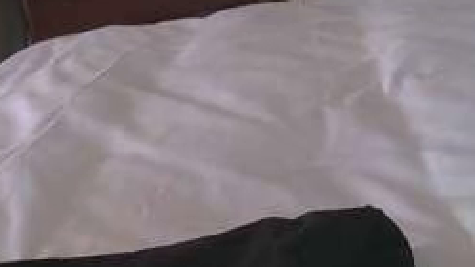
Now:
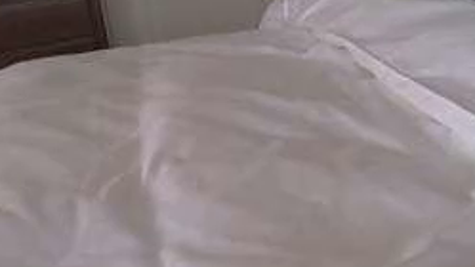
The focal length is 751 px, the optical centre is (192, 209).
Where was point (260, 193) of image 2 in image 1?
out of view
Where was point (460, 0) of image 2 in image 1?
out of view
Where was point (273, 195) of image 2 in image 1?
out of view
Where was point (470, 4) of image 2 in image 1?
out of view
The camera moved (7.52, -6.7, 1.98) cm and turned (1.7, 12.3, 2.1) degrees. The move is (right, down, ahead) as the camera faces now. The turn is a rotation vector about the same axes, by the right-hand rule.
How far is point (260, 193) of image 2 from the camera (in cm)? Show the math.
Same point in image 1: out of view, so can't triangulate
Depth ≈ 65.4 cm
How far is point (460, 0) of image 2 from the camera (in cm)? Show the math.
Same point in image 1: out of view, so can't triangulate
Depth ≈ 100.8 cm
